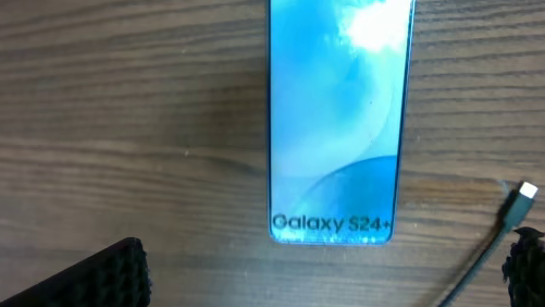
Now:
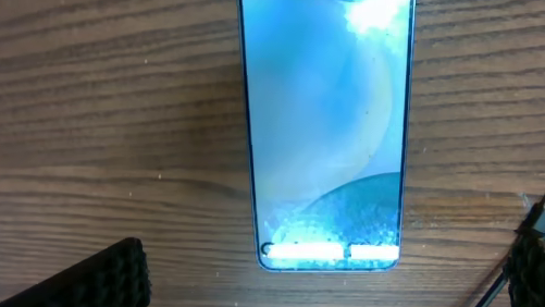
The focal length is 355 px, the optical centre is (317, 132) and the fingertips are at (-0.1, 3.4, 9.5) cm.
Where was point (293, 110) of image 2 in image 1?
[308, 98]
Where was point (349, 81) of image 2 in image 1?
[356, 75]
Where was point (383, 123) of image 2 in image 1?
[384, 113]
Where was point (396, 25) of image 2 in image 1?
[397, 30]
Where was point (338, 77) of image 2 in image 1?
[347, 72]
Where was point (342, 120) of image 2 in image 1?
[347, 109]
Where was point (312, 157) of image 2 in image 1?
[322, 140]
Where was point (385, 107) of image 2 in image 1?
[386, 99]
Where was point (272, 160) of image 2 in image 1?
[288, 142]
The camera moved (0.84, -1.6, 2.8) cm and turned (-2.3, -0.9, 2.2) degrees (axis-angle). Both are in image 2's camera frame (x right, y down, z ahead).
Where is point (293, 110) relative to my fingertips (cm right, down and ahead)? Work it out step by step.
Same point in image 1: (308, 98)
Lens distortion: small
Without the rotation = (308, 98) rotated by (2.3, 0.9, -2.2) degrees = (312, 84)
Shift in y = 84 − 110 = -26 px
Pixels from centre = 84 − 132 = -48 px
Depth = (focal length × move down − pixels from centre × move ahead) / shift = (355 × (-1.6) − (-48) × 2.8) / (-26) = (-568 − (-134.4)) / (-26) = -433.6 / (-26) = 16.7 cm
Right of the camera = (x − centre x) × depth / focal length = (293 − 317) × 16.7 / 355 = -1.1 cm
Down from the camera = (y − centre y) × depth / focal length = (110 − 132) × 16.7 / 355 = -1.0 cm
Offset = (right, down, depth) − fingertips = (-1.1, -1.0, 16.7) − (-0.1, 3.4, 9.5) = (-1.0, -4.4, 7.2) cm
If I closed now, would that point be between the fingertips? no
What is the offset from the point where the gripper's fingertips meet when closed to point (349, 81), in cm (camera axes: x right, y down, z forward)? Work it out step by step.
Same point in image 1: (356, 75)
Lens distortion: small
Without the rotation = (356, 75) rotated by (2.3, 0.9, -2.2) degrees = (359, 59)
Shift in y = 59 − 81 = -22 px
Pixels from centre = 59 − 132 = -73 px
Depth = (focal length × move down − pixels from centre × move ahead) / shift = (355 × (-1.6) − (-73) × 2.8) / (-22) = (-568 − (-204.4)) / (-22) = -363.6 / (-22) = 16.5 cm
Right of the camera = (x − centre x) × depth / focal length = (349 − 317) × 16.5 / 355 = 1.5 cm
Down from the camera = (y − centre y) × depth / focal length = (81 − 132) × 16.5 / 355 = -2.4 cm
Offset = (right, down, depth) − fingertips = (1.5, -2.4, 16.5) − (-0.1, 3.4, 9.5) = (1.6, -5.8, 7.0) cm
If I closed now, would that point be between the fingertips? no
